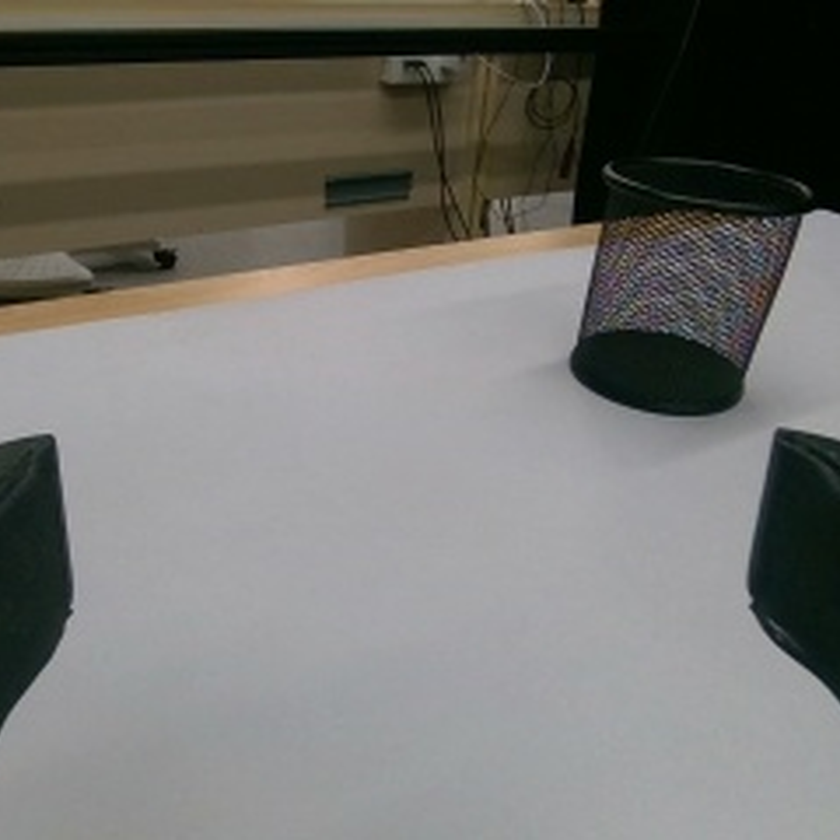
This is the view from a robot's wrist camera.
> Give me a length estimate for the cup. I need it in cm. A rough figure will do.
12
